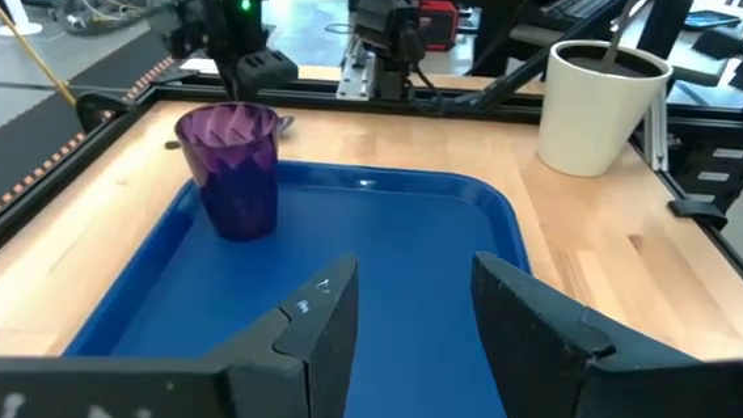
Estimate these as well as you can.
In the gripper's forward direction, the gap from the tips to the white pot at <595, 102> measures 38.4cm.
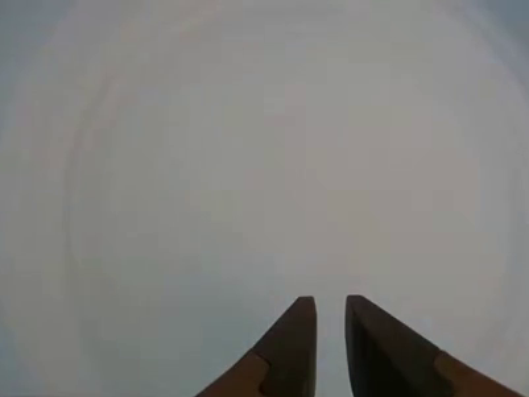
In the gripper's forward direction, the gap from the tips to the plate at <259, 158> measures 7.0cm.
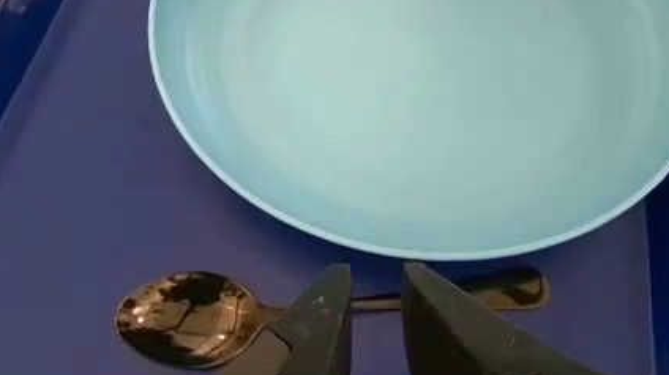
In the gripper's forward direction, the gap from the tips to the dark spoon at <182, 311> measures 7.4cm.
